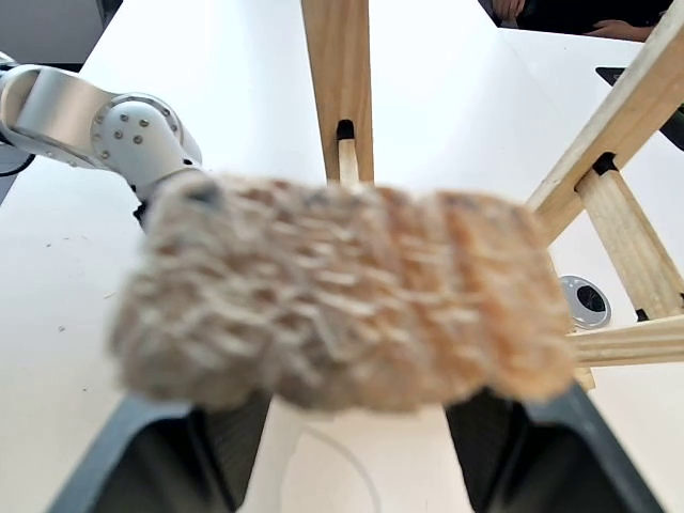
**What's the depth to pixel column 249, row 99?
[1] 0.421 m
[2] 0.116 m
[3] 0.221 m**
[1]

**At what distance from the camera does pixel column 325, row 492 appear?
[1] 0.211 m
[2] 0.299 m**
[1]

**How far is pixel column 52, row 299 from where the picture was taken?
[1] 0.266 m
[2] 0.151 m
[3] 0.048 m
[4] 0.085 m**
[1]

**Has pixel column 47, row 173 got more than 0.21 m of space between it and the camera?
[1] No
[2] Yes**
[2]

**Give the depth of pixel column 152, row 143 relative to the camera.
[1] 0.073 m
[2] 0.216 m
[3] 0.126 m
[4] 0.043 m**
[2]

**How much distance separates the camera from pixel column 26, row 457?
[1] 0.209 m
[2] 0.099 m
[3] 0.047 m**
[1]

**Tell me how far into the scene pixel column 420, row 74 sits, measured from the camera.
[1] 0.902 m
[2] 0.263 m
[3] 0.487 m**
[3]

